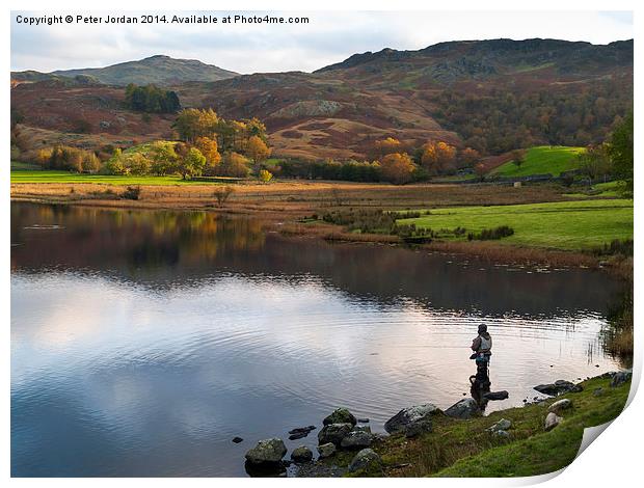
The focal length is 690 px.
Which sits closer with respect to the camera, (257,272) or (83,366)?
(83,366)

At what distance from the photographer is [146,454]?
1762cm

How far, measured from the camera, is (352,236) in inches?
2234

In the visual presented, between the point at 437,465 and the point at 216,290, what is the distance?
23.3 m

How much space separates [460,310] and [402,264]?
43.2ft

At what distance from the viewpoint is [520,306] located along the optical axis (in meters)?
32.8

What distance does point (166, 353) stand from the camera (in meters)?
25.8

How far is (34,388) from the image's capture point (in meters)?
21.9

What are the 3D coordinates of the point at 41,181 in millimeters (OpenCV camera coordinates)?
(-19774, -4423, 48812)

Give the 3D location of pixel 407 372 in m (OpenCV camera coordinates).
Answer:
(2.86, 4.28, 23.16)

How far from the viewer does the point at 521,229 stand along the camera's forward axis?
51.8 metres

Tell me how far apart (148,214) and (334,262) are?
27.9 m

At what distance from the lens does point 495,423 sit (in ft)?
57.4

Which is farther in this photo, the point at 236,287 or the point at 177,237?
the point at 177,237

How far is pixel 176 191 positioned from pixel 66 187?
21.3m

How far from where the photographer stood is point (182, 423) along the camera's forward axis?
1938 centimetres

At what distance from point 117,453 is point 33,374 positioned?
7104mm

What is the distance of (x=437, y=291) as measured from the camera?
36.5 m

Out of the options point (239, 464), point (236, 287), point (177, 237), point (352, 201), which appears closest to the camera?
point (239, 464)

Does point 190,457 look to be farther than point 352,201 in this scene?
No

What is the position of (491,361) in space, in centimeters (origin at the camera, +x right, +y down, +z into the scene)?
(592, 411, 2419)

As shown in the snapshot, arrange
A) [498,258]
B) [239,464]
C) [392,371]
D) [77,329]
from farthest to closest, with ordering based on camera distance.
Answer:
[498,258]
[77,329]
[392,371]
[239,464]

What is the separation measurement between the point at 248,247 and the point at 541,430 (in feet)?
124
